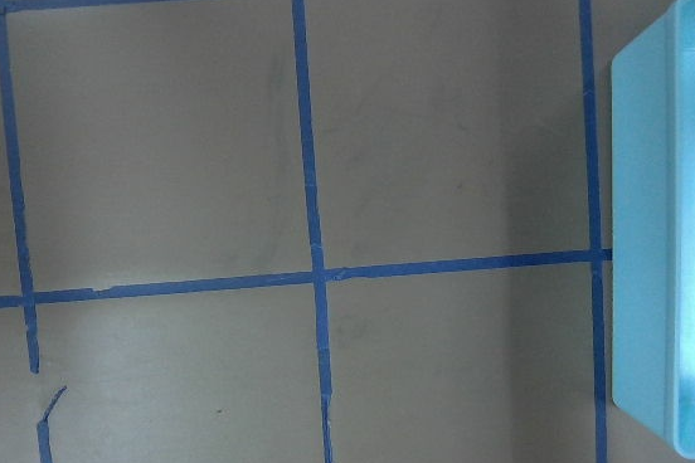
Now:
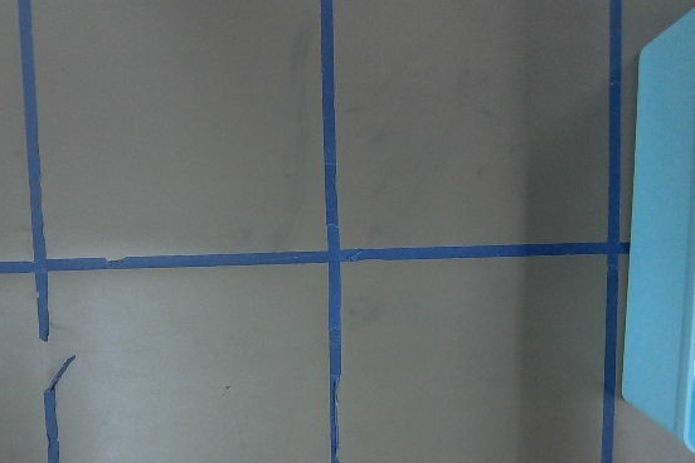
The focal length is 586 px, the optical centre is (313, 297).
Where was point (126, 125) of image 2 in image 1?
[107, 156]
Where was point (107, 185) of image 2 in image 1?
[91, 216]
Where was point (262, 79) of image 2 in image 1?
[239, 106]
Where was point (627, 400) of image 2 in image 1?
[618, 406]
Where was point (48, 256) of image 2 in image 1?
[35, 288]
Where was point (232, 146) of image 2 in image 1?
[213, 172]
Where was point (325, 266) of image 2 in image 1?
[310, 286]
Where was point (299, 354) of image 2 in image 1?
[288, 374]
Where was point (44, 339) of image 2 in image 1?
[35, 371]
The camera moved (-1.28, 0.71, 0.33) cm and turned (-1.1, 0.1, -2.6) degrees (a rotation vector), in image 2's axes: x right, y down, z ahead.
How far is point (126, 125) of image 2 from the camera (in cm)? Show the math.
Same point in image 1: (107, 156)
Lens distortion: small
Without the rotation = (107, 156) rotated by (1.1, -0.1, 2.6) degrees = (112, 135)
Disparity in x = 112 - 126 = -14 px
Pixels from centre = 112 - 313 = -201 px
Depth = (focal length * move right - pixels from centre * move ahead) / disparity = (586 * (-1.28) - (-201) * 0.33) / (-14) = (-750.08 - (-66.33)) / (-14) = -683.75 / (-14) = 48.8 cm
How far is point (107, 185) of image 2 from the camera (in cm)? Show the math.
Same point in image 1: (91, 216)
Lens distortion: small
Without the rotation = (91, 216) rotated by (1.1, -0.1, 2.6) degrees = (93, 194)
Disparity in x = 93 - 107 = -14 px
Pixels from centre = 93 - 313 = -220 px
Depth = (focal length * move right - pixels from centre * move ahead) / disparity = (586 * (-1.28) - (-220) * 0.33) / (-14) = (-750.08 - (-72.6)) / (-14) = -677.48 / (-14) = 48.4 cm
